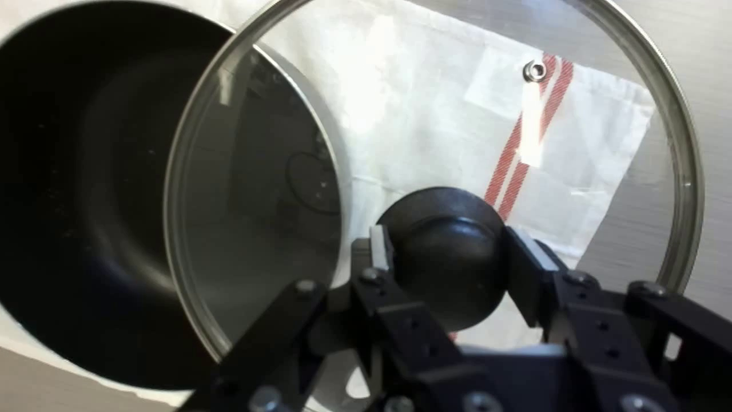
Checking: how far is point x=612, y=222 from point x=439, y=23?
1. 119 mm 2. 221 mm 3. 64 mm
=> 2.
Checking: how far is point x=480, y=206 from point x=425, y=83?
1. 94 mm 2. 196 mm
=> 2.
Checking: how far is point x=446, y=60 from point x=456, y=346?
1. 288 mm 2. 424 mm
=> 1.
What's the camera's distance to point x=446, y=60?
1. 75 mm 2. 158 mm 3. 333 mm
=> 3.
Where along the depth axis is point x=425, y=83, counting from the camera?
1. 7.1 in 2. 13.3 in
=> 2.
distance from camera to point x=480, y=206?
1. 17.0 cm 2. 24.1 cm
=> 1.
